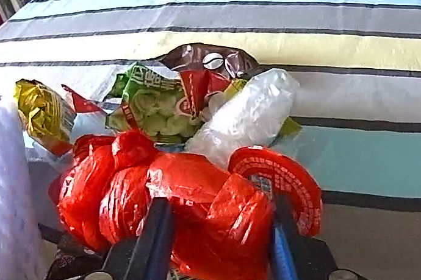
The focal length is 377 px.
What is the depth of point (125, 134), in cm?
14.4
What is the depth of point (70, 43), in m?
0.350
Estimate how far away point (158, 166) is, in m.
0.127
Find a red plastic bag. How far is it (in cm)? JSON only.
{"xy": [193, 201], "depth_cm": 11.3}
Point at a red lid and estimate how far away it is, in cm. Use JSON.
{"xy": [279, 183], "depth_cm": 13.1}
